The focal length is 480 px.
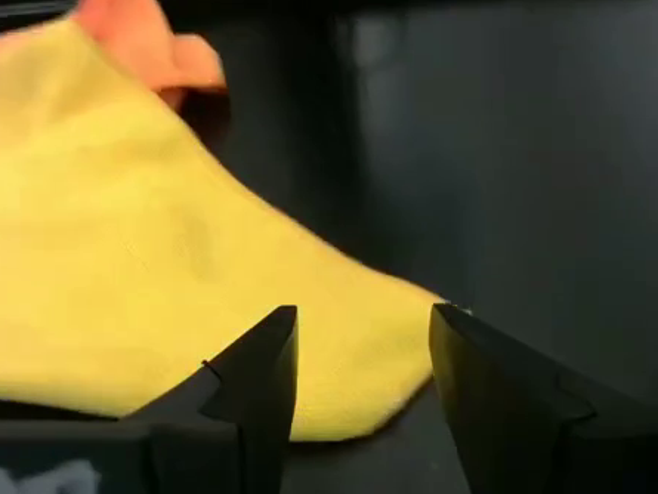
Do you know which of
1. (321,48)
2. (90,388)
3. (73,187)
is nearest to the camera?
(90,388)

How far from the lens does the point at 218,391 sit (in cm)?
6.6

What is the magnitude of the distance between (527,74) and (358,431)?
246mm

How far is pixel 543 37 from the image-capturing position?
32.8 centimetres

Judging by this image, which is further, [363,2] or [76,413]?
[363,2]

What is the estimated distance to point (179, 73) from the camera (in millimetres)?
292

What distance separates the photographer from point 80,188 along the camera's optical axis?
0.221m

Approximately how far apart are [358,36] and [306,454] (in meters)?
0.290

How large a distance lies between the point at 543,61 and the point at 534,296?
0.185 meters

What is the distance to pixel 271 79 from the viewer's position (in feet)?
1.049

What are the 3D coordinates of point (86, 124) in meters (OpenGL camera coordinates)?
(-0.127, 0.064, -0.246)

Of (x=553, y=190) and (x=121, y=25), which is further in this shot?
(x=121, y=25)

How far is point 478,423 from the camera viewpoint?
8.2 cm

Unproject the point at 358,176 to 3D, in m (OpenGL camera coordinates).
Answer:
(0.015, 0.037, -0.254)

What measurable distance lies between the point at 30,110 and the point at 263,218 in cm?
14.2

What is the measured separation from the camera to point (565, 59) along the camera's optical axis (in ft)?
1.014

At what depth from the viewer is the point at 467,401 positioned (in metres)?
0.086

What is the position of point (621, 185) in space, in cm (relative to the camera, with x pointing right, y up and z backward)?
(14.3, 3.0, -23.6)

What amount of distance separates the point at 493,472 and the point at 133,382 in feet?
0.432

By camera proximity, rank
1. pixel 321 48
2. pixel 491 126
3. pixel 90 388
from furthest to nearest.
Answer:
pixel 321 48, pixel 491 126, pixel 90 388

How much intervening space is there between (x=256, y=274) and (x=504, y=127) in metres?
0.165

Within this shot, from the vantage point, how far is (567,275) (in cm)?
20.6

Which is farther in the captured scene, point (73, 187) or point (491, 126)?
point (491, 126)
